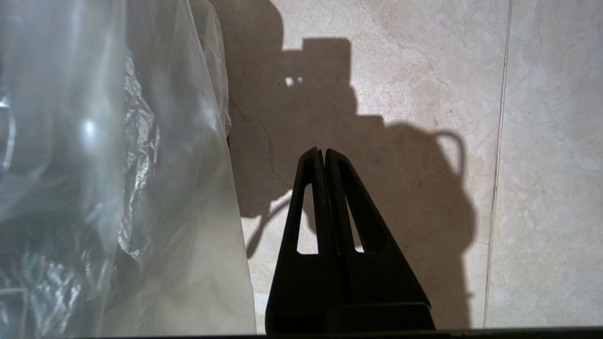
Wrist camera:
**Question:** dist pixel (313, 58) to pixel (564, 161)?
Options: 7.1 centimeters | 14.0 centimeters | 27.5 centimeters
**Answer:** 27.5 centimeters

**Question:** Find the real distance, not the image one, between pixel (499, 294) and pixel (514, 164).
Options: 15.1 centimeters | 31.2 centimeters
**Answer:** 15.1 centimeters

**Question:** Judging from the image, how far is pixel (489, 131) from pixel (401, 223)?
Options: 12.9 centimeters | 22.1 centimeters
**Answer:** 12.9 centimeters

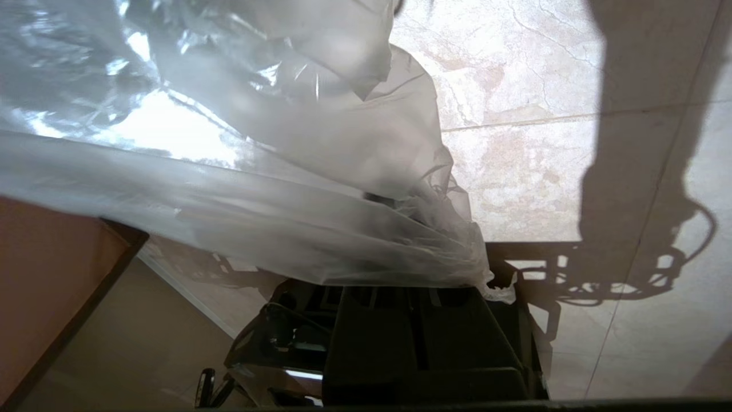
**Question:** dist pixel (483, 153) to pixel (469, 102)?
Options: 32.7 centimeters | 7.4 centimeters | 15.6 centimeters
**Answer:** 7.4 centimeters

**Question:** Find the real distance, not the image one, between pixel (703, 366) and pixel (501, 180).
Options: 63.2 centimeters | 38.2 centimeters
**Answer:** 63.2 centimeters

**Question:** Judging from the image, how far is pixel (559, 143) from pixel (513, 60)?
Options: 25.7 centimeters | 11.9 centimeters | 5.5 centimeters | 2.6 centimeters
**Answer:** 11.9 centimeters

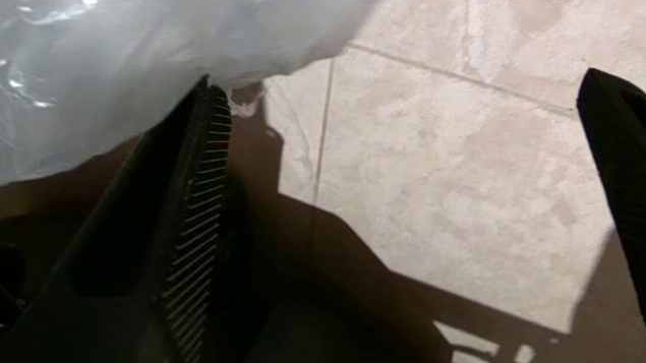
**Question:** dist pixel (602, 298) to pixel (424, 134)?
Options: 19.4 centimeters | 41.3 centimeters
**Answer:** 19.4 centimeters

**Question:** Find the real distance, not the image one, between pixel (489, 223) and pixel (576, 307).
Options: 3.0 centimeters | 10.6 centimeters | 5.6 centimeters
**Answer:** 10.6 centimeters

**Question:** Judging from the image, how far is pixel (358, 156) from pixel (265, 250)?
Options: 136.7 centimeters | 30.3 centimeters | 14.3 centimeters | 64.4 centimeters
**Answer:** 14.3 centimeters

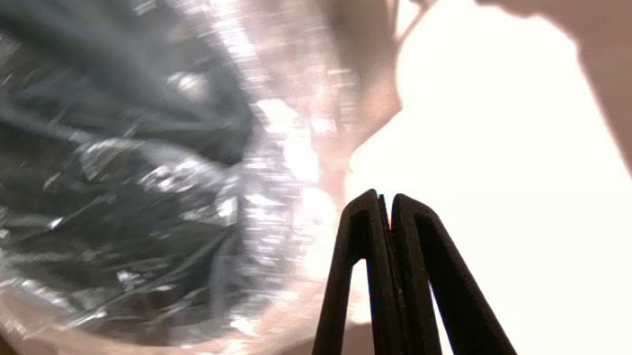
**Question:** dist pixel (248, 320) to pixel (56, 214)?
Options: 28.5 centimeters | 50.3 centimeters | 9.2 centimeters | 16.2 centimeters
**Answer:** 16.2 centimeters

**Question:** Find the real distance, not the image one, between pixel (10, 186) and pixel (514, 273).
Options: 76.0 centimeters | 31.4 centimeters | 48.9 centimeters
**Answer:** 48.9 centimeters

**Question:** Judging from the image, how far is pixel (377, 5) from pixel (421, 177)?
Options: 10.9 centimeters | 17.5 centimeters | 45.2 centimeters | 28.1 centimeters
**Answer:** 17.5 centimeters

